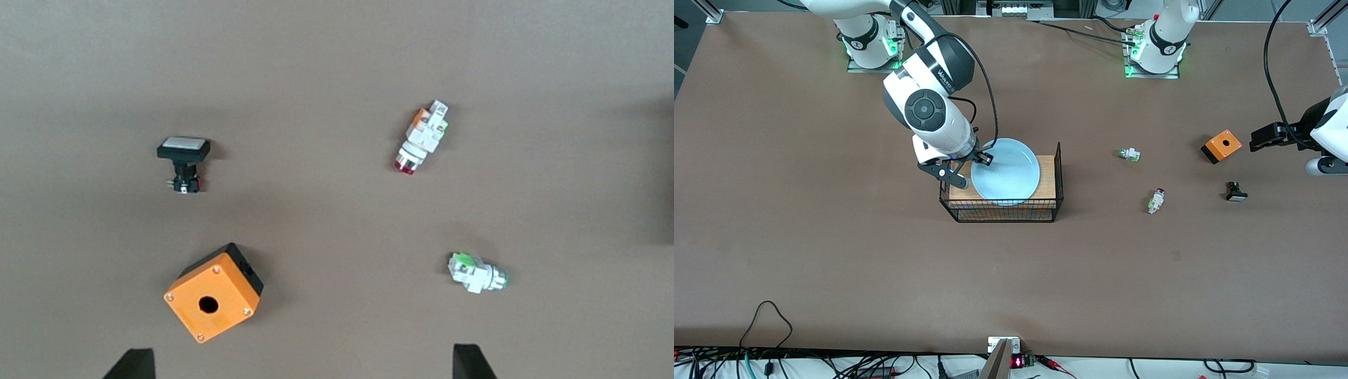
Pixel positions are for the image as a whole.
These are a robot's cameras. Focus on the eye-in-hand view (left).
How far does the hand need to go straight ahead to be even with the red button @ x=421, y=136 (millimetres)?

~370 mm

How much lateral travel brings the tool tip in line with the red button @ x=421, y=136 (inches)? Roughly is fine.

4 in right

